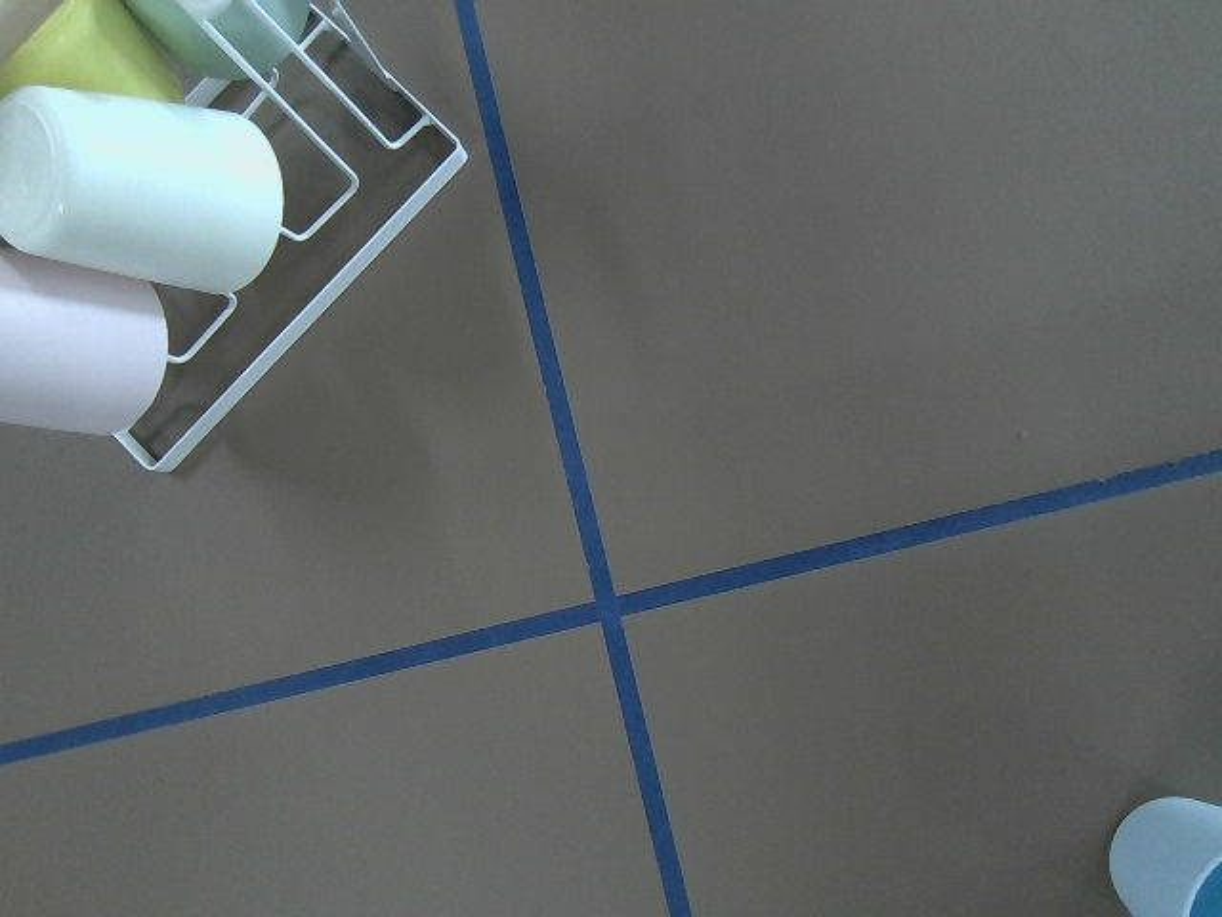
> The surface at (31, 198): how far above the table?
Measured up from the table, the surface at (31, 198) is at 0.155 meters.
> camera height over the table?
The lens's height over the table is 0.426 meters.
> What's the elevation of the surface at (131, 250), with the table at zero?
The surface at (131, 250) is 0.126 meters above the table.
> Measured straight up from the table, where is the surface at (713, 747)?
The surface at (713, 747) is 0.000 meters above the table.
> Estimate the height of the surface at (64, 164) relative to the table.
Relative to the table, the height of the surface at (64, 164) is 0.160 meters.
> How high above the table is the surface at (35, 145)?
Relative to the table, the height of the surface at (35, 145) is 0.161 meters.
